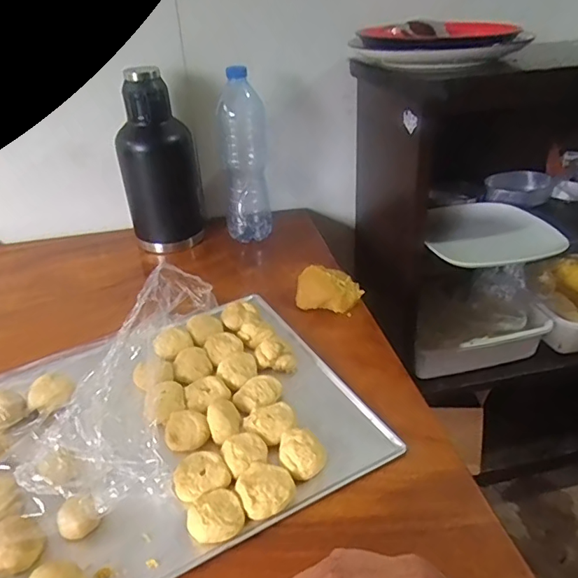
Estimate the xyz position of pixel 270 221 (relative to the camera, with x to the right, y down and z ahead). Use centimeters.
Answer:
(-3.3, -12.2, 91.4)

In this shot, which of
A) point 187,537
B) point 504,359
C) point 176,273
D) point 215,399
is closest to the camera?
point 187,537

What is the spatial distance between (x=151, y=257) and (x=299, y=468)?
21.55 inches

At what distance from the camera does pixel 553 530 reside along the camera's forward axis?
1.193 meters

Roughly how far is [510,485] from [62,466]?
3.804 feet

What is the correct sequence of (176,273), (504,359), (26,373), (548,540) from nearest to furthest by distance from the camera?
1. (26,373)
2. (176,273)
3. (504,359)
4. (548,540)

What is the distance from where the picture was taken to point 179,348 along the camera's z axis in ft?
2.068

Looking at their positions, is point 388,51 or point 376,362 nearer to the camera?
point 376,362

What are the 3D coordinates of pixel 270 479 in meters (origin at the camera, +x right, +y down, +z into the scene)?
(-0.016, 0.170, 0.452)

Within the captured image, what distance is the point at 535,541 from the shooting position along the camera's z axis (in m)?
1.173

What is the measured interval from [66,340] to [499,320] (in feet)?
2.494

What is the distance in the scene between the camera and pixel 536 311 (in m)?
1.012

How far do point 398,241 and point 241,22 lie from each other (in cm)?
49.8

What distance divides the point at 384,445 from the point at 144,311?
0.310 meters

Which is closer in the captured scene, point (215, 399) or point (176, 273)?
point (215, 399)

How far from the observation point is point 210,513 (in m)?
0.423

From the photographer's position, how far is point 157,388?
0.551 metres

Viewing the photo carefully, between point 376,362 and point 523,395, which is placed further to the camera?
point 523,395

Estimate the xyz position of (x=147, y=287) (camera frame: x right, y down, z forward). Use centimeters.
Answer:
(-17.7, -0.1, 63.3)

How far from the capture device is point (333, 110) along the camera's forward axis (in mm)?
964

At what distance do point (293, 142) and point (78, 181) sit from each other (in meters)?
0.422

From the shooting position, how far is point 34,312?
76.1 cm

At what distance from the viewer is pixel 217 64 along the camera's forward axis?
0.996m
